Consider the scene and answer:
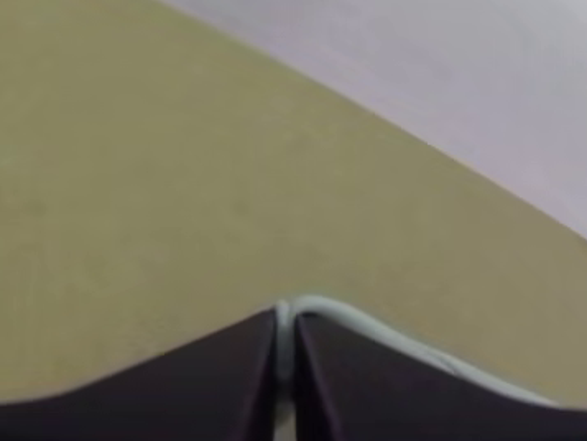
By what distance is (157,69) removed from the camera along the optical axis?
341 millimetres

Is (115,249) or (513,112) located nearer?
(115,249)

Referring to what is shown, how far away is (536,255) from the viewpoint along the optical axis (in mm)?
424

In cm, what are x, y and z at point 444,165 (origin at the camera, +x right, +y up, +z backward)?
(11.7, 4.1, -42.6)

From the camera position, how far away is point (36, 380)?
0.217 meters

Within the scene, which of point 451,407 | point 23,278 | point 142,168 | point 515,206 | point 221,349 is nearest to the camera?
point 451,407

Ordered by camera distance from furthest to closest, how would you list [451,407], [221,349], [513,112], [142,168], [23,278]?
[513,112]
[142,168]
[23,278]
[221,349]
[451,407]

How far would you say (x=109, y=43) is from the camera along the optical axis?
333 millimetres

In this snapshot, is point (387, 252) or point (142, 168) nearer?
point (142, 168)

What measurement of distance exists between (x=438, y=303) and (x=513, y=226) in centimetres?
12.6

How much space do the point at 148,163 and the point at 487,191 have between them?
0.270 meters

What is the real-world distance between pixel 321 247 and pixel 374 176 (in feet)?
0.260

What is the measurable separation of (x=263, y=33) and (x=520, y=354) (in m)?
0.361

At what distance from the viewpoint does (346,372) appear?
2.70 inches

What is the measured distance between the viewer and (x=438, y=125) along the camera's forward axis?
55.8 centimetres

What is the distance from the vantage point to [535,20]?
17.70 inches

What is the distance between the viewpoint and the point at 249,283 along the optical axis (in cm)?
29.3

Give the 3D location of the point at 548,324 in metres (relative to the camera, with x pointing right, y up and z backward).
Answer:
(0.189, -0.080, -0.389)

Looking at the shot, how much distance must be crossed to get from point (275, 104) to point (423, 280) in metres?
0.150

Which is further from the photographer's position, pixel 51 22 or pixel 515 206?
pixel 515 206

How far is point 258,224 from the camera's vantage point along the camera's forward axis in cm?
31.6

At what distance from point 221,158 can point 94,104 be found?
0.264 ft

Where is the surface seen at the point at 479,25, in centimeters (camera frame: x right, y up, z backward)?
(16.7, 17.2, -46.7)
